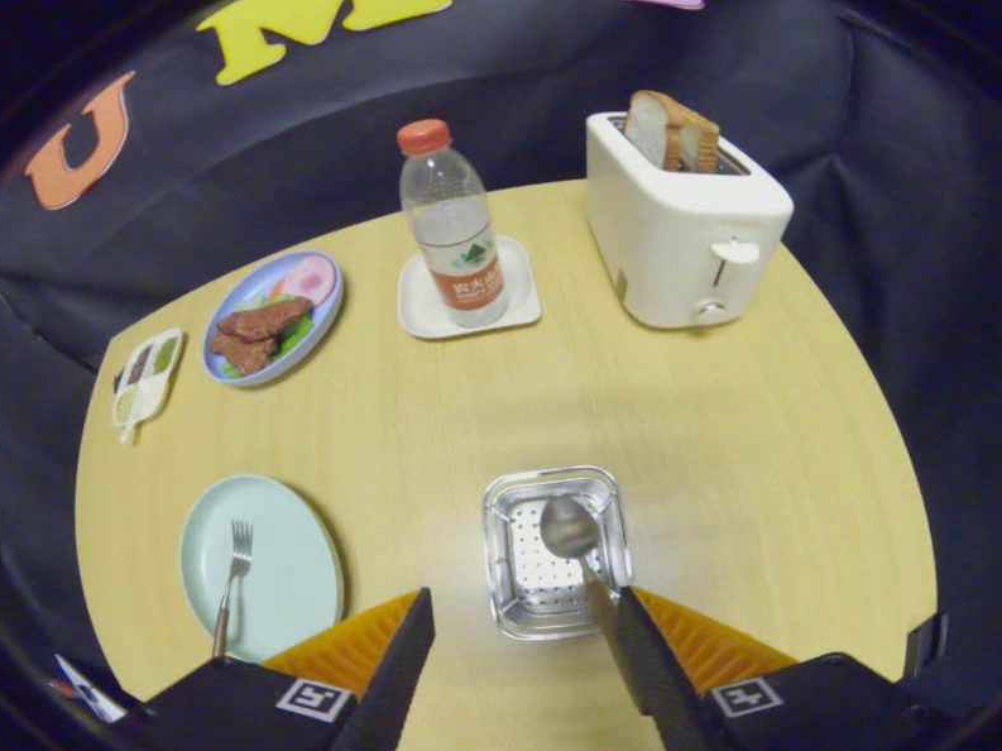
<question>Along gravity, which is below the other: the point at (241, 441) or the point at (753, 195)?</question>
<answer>The point at (241, 441) is lower.</answer>
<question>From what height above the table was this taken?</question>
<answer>The camera is at 30.9 cm.</answer>
